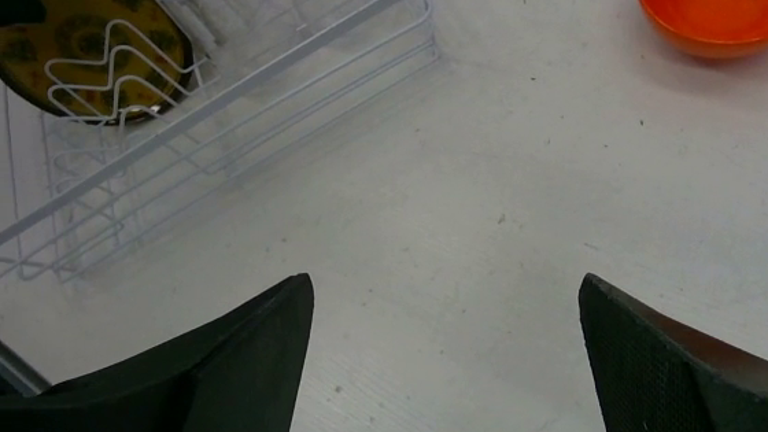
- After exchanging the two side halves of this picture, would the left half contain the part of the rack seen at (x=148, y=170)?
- No
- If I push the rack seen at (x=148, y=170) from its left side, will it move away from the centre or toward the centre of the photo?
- Toward the centre
